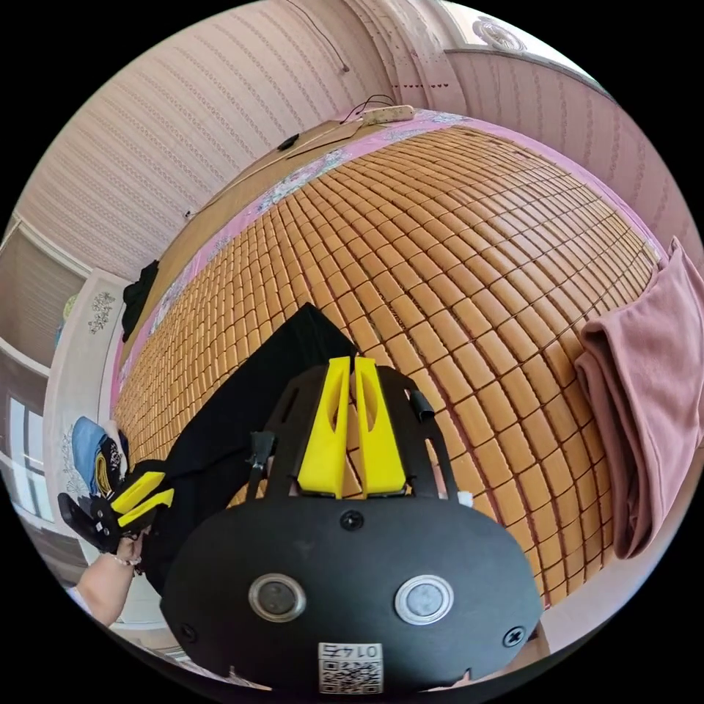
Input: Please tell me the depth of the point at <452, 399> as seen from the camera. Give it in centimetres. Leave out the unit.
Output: 15.0
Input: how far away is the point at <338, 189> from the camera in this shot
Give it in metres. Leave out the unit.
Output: 0.312
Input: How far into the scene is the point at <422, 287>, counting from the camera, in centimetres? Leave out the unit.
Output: 19.1
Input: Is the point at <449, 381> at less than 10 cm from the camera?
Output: no
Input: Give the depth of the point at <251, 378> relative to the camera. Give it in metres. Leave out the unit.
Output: 0.227
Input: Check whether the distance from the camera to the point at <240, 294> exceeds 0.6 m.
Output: no
